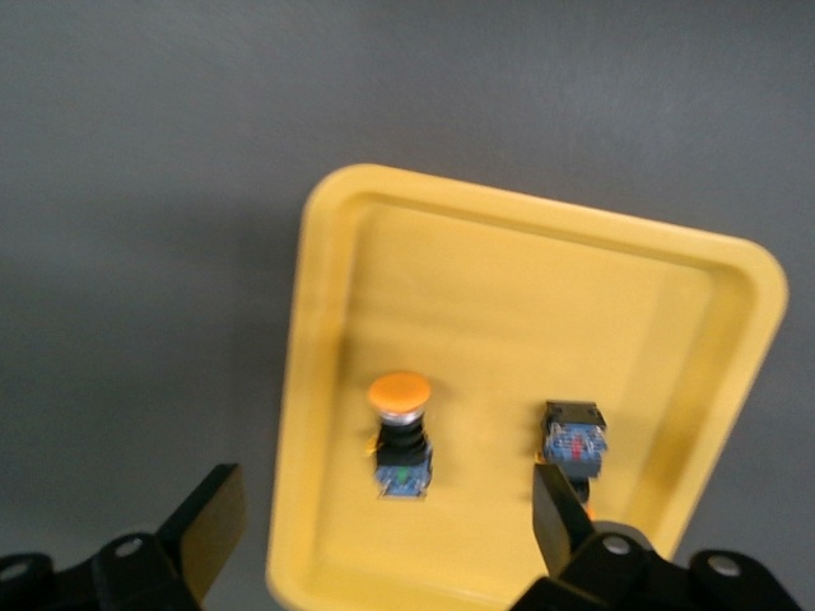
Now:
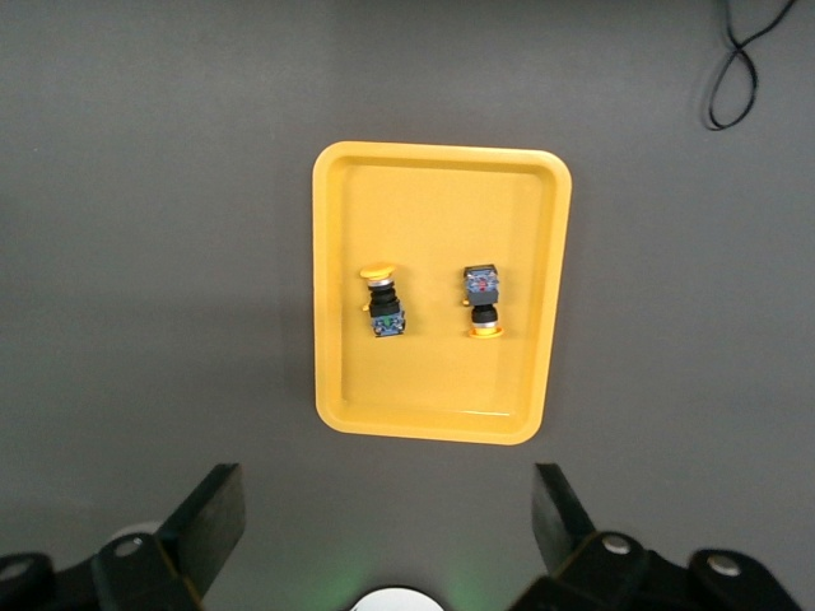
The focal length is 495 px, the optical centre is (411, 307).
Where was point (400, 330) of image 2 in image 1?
[421, 489]
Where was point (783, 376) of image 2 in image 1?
out of view
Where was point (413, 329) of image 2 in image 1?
[441, 478]
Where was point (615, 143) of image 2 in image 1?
out of view
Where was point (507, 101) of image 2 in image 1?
[687, 131]
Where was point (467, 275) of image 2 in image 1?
[554, 425]
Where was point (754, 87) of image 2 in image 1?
out of view
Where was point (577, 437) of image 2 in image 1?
out of view
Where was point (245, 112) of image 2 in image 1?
[199, 78]
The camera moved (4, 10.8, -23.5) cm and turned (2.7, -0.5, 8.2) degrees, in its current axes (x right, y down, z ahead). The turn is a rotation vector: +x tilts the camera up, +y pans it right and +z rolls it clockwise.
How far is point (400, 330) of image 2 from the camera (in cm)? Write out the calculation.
Match in image 1: (421, 489)
Lens distortion: small
With the camera's turn undone = (421, 489) rotated by (-2.7, 0.5, -8.2) degrees = (454, 512)
Shift in y = 512 − 330 = 182 px
Pixels from centre = 512 − 307 = 205 px
Depth = (focal length × move down − pixels from centre × move ahead) / shift = (495 × 10.8 − 205 × (-23.5)) / 182 = (5346 − (-4817.5)) / 182 = 10163.5 / 182 = 55.8 cm
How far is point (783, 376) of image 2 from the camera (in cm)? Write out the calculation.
Match in image 1: out of view, so can't triangulate
Estimated depth ≈ 56.1 cm
